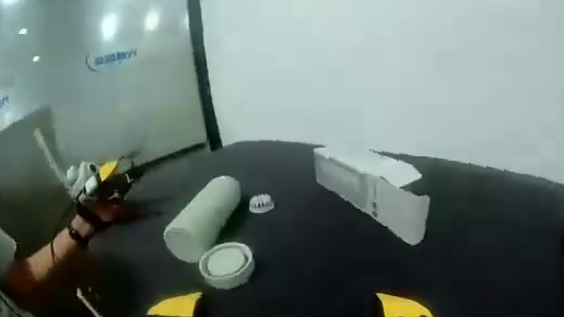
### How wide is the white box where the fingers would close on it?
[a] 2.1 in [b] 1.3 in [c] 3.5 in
[c]

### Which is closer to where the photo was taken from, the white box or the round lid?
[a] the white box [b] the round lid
[b]

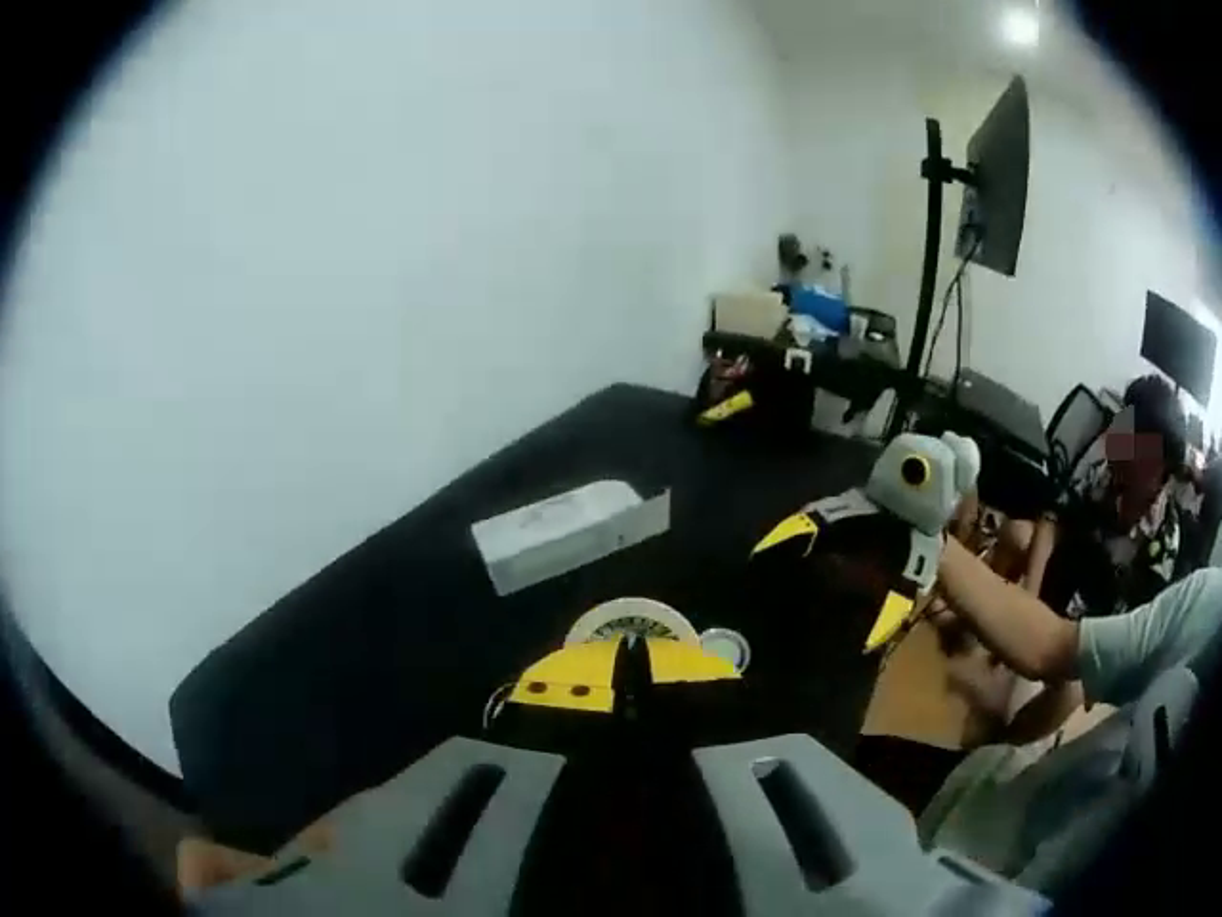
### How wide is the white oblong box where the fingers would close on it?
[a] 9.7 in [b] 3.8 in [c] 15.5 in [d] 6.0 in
[b]

